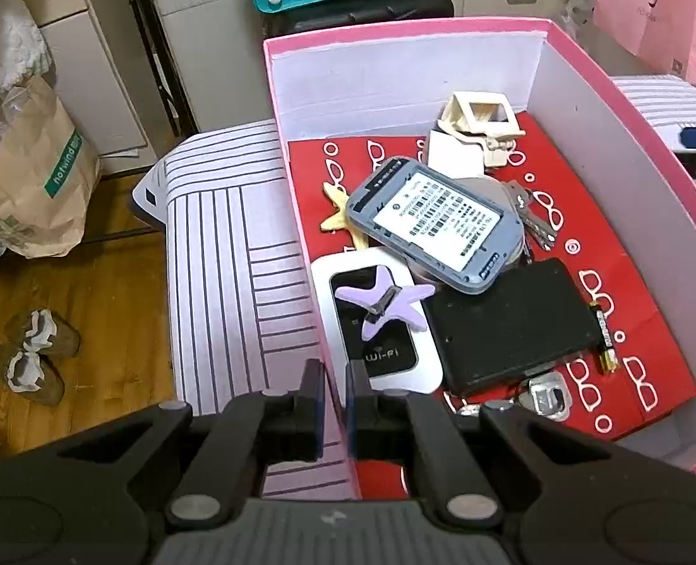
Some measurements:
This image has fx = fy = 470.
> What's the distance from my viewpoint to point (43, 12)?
around 80.5 cm
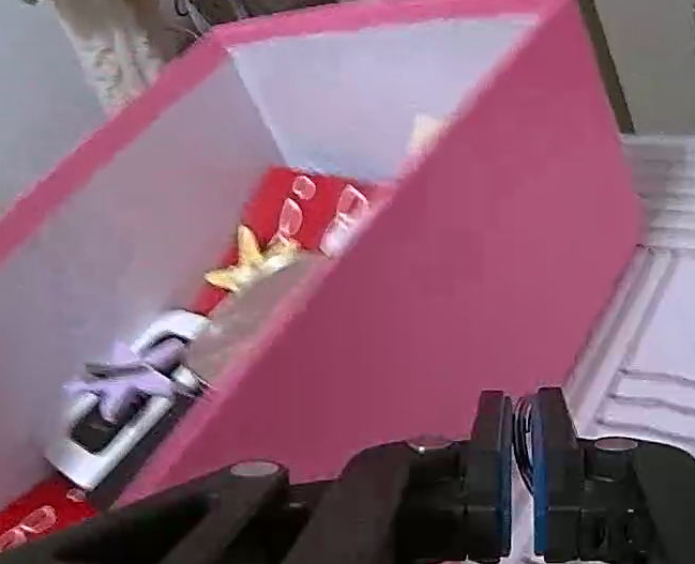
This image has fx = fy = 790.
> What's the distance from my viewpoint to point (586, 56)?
around 25.6 cm
